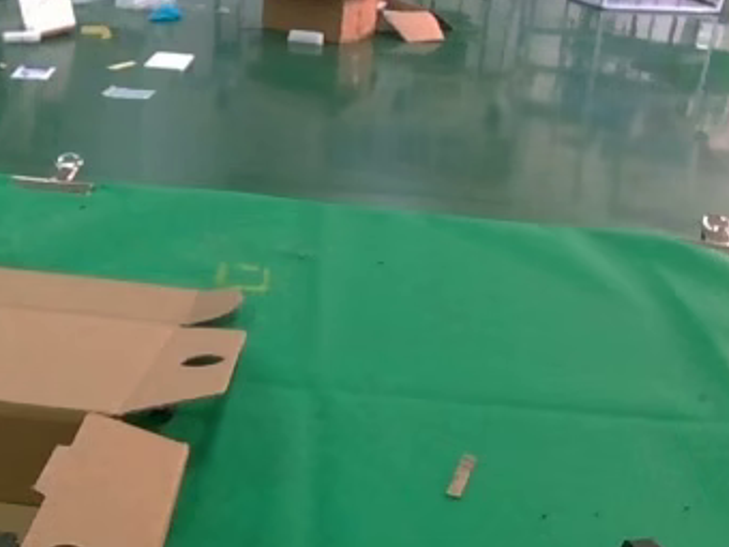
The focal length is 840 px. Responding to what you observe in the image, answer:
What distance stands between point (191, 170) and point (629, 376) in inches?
88.04

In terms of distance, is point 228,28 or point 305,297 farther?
point 228,28

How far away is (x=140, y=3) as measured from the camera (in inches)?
164.18

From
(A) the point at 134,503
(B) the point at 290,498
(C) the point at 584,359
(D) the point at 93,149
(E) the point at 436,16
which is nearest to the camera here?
(A) the point at 134,503

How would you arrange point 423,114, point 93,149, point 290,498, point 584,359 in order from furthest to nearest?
point 423,114 > point 93,149 > point 584,359 > point 290,498

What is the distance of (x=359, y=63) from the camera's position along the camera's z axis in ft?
12.40

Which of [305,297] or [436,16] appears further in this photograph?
[436,16]

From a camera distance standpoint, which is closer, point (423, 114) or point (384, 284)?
point (384, 284)

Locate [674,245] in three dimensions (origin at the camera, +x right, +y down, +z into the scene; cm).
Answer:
(25.7, -2.5, 73.4)

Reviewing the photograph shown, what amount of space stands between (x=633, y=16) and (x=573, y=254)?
178.91 inches

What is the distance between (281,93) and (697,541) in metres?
3.05

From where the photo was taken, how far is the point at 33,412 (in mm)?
392

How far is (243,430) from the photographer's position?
479mm

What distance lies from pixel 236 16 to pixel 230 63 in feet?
2.52

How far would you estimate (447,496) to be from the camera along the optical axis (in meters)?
0.46

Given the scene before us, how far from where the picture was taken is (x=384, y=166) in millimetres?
2814

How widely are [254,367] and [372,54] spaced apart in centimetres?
352.9

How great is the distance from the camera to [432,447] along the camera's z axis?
487mm

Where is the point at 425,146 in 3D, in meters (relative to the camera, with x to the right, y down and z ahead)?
(0.211, -0.449, 2.982)

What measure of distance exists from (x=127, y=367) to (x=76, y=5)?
4141mm

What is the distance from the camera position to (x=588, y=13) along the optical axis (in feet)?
15.77

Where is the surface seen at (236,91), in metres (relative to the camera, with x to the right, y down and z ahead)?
(-0.510, -0.730, 3.288)

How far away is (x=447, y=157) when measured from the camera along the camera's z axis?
2924 mm
